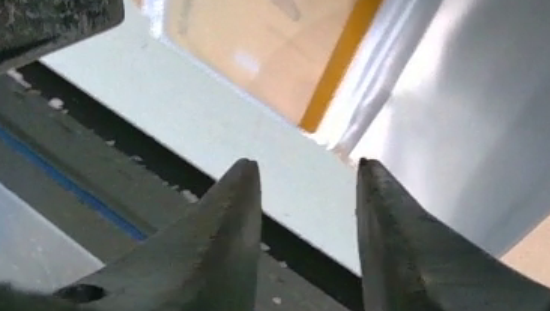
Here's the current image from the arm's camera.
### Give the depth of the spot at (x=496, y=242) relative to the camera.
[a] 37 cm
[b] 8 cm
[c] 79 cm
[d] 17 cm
[d] 17 cm

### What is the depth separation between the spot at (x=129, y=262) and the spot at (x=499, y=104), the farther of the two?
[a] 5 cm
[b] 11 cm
[a] 5 cm

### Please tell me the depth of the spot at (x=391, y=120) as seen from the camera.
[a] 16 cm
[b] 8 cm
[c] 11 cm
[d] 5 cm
[a] 16 cm

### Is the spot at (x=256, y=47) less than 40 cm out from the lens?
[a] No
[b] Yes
[b] Yes

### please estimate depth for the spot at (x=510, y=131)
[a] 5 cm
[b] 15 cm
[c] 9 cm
[b] 15 cm

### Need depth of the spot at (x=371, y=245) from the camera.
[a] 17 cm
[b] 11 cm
[b] 11 cm

